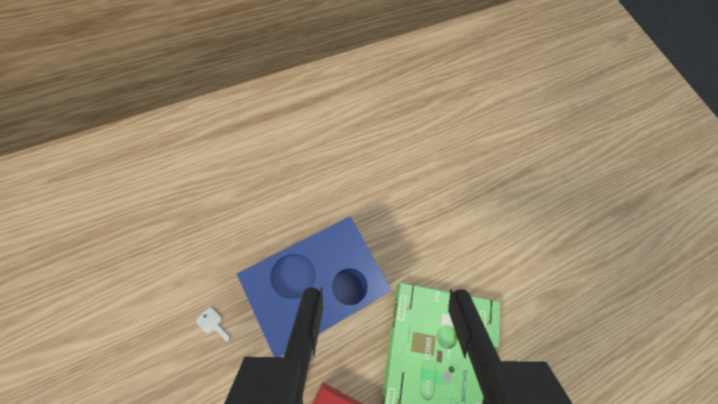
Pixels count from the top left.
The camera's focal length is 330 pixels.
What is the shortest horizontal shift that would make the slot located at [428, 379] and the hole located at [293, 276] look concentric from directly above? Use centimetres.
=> 18.4 centimeters
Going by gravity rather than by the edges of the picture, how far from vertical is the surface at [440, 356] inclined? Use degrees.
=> 89°
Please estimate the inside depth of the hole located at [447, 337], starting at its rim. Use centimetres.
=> 1.1 centimeters
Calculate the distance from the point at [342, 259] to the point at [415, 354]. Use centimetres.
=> 14.0 centimeters
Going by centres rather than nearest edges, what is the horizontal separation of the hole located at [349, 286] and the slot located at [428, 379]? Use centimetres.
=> 13.3 centimeters
